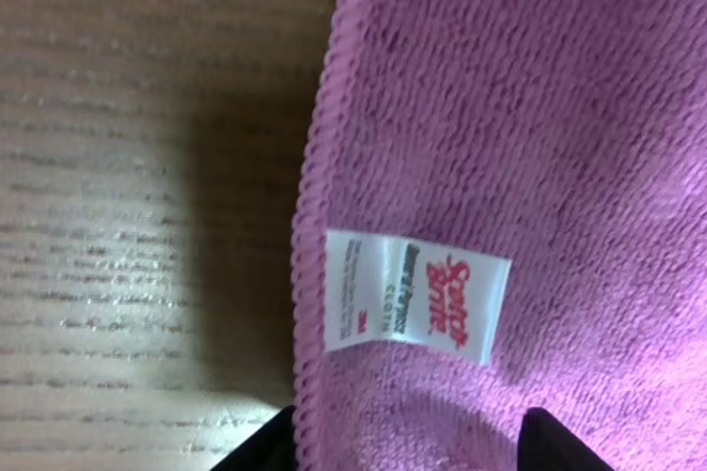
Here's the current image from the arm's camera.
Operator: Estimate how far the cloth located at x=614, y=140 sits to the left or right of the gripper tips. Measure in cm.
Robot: 4cm to the right.
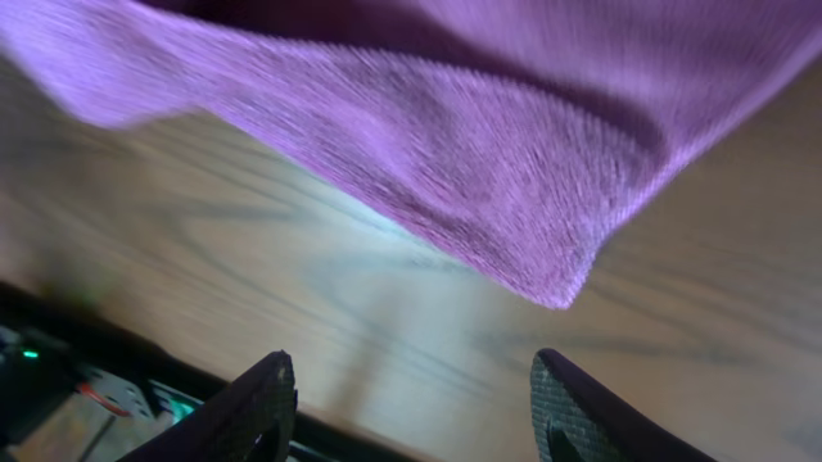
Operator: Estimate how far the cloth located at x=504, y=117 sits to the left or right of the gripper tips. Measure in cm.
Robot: 3cm to the right.
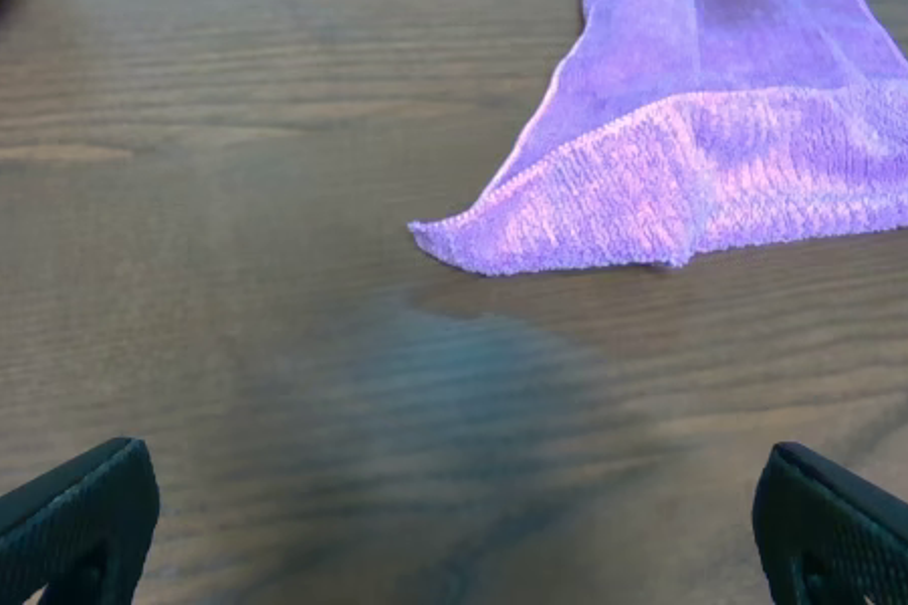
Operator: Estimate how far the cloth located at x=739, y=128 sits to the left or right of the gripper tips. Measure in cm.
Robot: 11cm to the right.
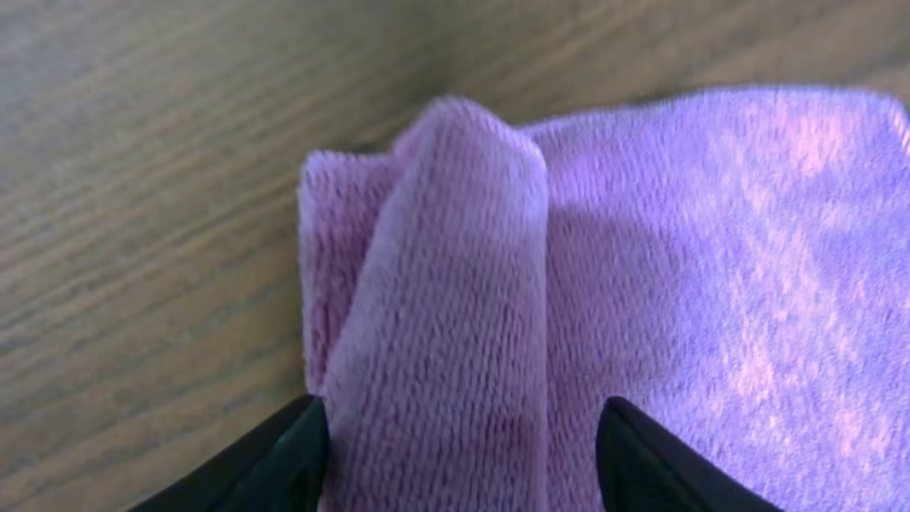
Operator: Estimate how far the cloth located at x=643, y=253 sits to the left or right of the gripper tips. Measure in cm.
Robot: 5cm to the right.
